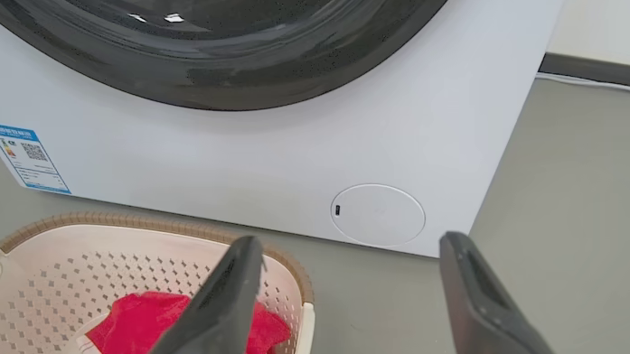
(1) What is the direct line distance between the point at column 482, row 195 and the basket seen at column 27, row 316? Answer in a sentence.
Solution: The distance separating the point at column 482, row 195 and the basket seen at column 27, row 316 is roughly 17.7 inches.
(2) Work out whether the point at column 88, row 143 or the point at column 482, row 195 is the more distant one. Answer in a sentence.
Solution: Of the point at column 88, row 143 and the point at column 482, row 195, the one sitting further away is the point at column 88, row 143.
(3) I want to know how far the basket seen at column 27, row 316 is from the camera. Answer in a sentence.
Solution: The basket seen at column 27, row 316 sits 16.9 inches from the camera.
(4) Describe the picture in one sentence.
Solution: A gripper's two dark fingers reach down in front of a white front-loading washing machine, with a basket holding red cloth on the grey floor at the lower left.
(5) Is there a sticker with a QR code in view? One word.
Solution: Yes
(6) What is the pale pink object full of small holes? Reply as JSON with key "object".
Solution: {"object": "basket"}
